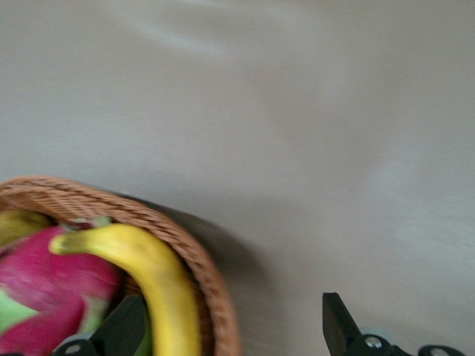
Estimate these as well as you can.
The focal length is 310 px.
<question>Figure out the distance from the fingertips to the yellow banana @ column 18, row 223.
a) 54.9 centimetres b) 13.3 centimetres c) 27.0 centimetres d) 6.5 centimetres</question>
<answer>c)</answer>
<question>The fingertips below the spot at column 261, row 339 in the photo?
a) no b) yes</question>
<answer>a)</answer>
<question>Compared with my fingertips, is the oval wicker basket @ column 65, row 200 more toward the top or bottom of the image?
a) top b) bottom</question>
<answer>a)</answer>
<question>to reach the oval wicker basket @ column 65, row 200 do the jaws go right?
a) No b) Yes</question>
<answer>a)</answer>
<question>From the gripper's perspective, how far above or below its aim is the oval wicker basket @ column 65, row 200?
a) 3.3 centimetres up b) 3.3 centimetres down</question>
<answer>a)</answer>
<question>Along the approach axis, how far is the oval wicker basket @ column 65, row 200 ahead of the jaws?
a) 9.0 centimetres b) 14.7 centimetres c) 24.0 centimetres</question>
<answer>b)</answer>
